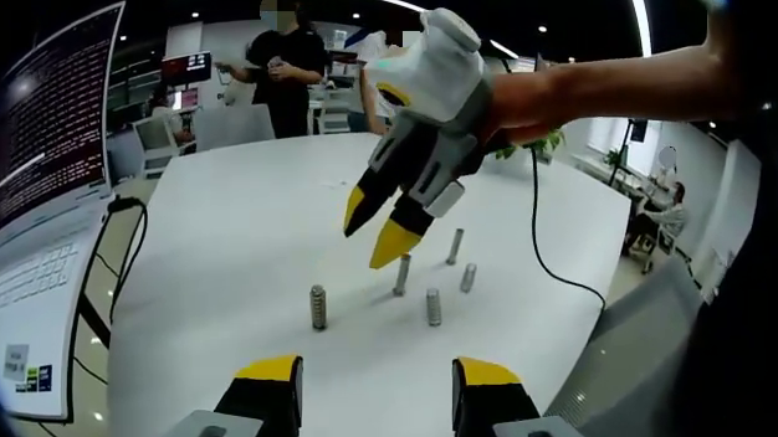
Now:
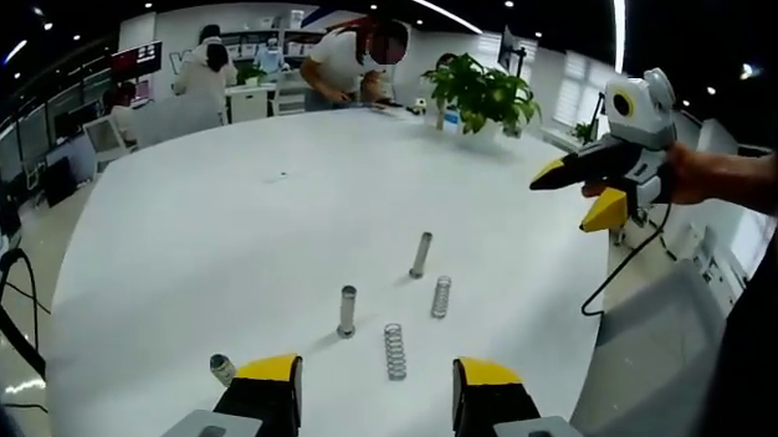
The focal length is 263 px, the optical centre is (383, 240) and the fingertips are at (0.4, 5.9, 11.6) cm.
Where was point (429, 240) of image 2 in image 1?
[461, 234]
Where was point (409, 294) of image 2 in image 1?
[443, 276]
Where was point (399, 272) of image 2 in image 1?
[436, 259]
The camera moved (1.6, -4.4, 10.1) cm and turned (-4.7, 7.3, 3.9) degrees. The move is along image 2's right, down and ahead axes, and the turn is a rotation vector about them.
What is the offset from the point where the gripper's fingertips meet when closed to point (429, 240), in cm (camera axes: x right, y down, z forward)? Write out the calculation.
Match in image 1: (461, 234)
Lens distortion: small
With the camera's turn undone = (461, 234) rotated by (4.7, -7.3, -3.9) degrees = (425, 209)
Disparity in y = 209 - 240 = -31 px
Pixels from centre = 209 - 240 = -31 px
Depth = (focal length * move down - pixels from centre * move ahead) / disparity = (263 * (-4.4) - (-31) * 10.1) / (-31) = (-1157.2 - (-313.1)) / (-31) = -844.1 / (-31) = 27.2 cm
Right of the camera = (x - centre x) * depth / focal length = (429 - 383) * 27.2 / 263 = 4.8 cm
Down from the camera = (y - centre y) * depth / focal length = (240 - 240) * 27.2 / 263 = 0.0 cm
Offset = (right, down, depth) - fingertips = (4.8, 0.0, 27.2) - (0.4, 5.9, 11.6) = (4.4, -5.9, 15.6) cm
Would the fingertips close on that exact spot? no
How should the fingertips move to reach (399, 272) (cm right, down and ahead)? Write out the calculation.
Match in image 1: (436, 259)
Lens distortion: small
With the camera's turn undone = (436, 259) rotated by (4.7, -7.3, -3.9) degrees = (402, 235)
Disparity in y = 235 - 272 = -37 px
Pixels from centre = 235 - 240 = -5 px
Depth = (focal length * move down - pixels from centre * move ahead) / disparity = (263 * (-4.4) - (-5) * 10.1) / (-37) = (-1157.2 - (-50.5)) / (-37) = -1106.7 / (-37) = 29.9 cm
Right of the camera = (x - centre x) * depth / focal length = (399 - 383) * 29.9 / 263 = 1.8 cm
Down from the camera = (y - centre y) * depth / focal length = (272 - 240) * 29.9 / 263 = 3.6 cm
Offset = (right, down, depth) - fingertips = (1.8, 3.6, 29.9) - (0.4, 5.9, 11.6) = (1.4, -2.3, 18.3) cm
Would the fingertips close on that exact spot? no
